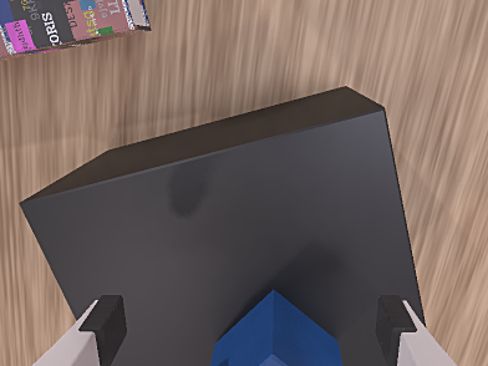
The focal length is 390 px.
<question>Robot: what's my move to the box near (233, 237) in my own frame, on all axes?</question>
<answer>Using the gripper's own axes, the move from the fingertips to the box near (233, 237) is 0.8 centimetres to the left, 0.8 centimetres up and 3.4 centimetres forward.</answer>
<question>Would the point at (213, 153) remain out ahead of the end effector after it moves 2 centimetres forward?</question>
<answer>Yes.</answer>
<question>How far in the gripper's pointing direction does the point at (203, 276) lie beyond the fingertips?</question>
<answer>Along the tool axis, the point at (203, 276) sits beyond the tool tip by 3.4 centimetres.</answer>
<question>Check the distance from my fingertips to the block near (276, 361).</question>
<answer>The straight-line distance between the gripper tips and the block near (276, 361) is 1.8 centimetres.</answer>
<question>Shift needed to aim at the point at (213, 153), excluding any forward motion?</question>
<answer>Before approaching the point at (213, 153), the arm must first move 1.4 centimetres to the left and 4.0 centimetres up.</answer>
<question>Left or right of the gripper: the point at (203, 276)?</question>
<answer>From the hand's current position, the point at (203, 276) is to the left.</answer>
